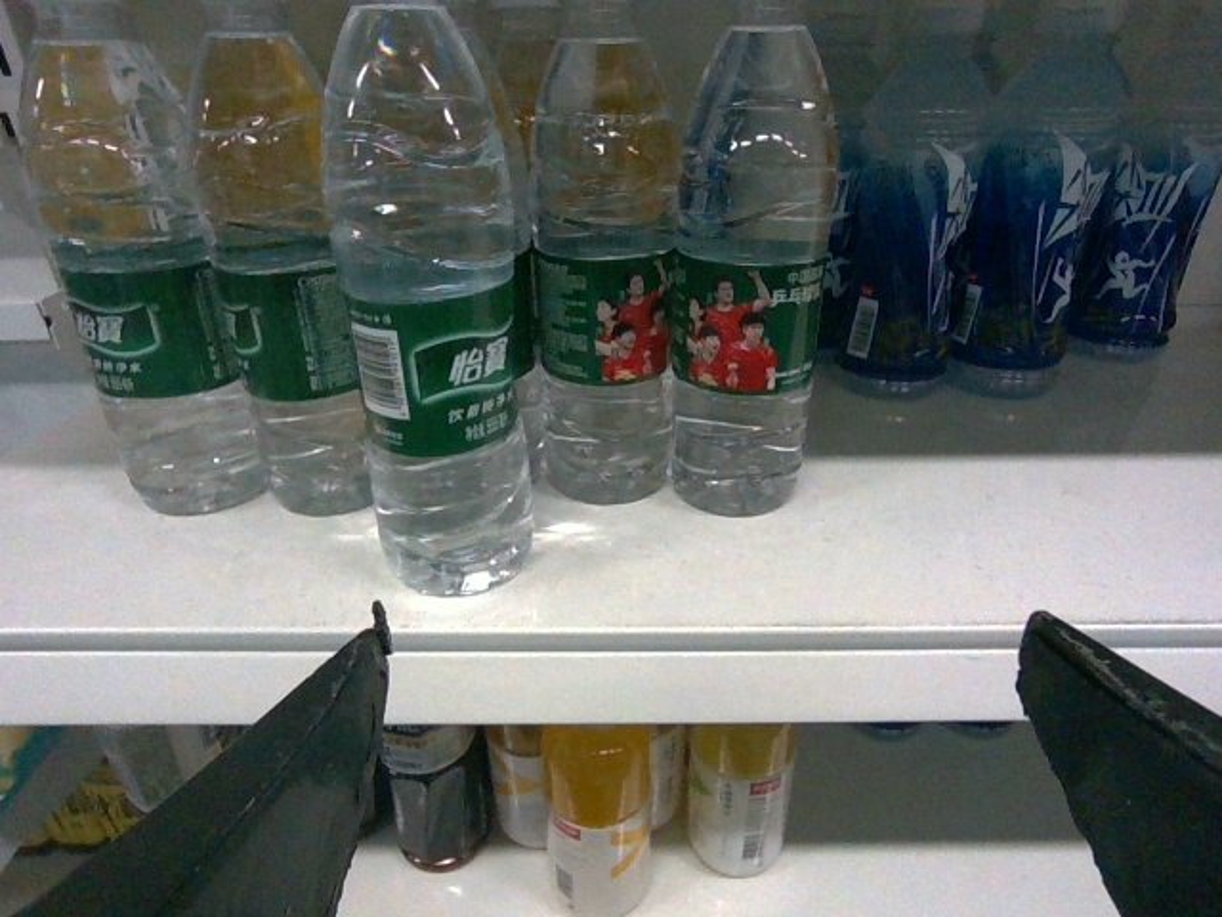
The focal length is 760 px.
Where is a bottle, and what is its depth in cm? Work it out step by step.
Pixel: (104, 125)
Endpoints: (60, 270), (205, 238)
Size in the image = sqrt((205 - 60)^2 + (270 - 238)^2) = 148 px
Physical size: about 5.6 cm
Depth = focal length * physical size / size in the image = 760 * 5.6 / 148 = 28.8 cm
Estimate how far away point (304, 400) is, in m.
0.321
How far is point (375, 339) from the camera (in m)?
0.245
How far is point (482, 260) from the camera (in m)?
0.245
